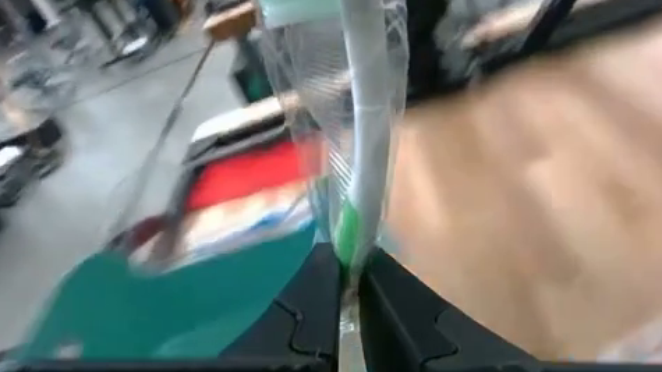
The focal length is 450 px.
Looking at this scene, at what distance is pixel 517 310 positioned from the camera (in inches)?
13.15

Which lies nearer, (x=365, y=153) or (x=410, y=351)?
(x=410, y=351)

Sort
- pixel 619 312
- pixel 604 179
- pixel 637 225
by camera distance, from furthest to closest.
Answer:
pixel 604 179, pixel 637 225, pixel 619 312

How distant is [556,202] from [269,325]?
0.393 m

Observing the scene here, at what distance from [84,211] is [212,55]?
2161 mm

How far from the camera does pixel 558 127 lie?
0.478 m

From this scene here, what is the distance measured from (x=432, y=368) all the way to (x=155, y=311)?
0.397 meters

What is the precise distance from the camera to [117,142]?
136.68 inches

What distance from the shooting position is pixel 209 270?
0.387m

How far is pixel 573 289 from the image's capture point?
331 millimetres

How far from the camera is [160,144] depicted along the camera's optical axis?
123.37 inches

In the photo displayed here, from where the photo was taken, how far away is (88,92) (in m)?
4.792

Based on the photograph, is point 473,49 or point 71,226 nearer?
point 473,49

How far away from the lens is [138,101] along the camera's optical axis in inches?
161.95

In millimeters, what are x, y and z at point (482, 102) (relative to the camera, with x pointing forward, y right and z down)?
(570, 187, -103)

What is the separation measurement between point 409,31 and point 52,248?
2.650 metres

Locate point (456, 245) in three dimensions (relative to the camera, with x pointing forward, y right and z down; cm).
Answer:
(40.4, 11.0, 5.3)

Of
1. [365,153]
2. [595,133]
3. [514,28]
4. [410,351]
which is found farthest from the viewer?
[514,28]

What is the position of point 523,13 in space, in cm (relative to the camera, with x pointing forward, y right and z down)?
(65.7, 27.3, -24.6)

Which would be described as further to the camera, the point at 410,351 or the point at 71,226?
the point at 71,226

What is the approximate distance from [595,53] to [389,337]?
0.605 metres

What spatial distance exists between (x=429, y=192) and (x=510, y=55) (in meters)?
0.261

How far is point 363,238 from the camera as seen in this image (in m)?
0.095
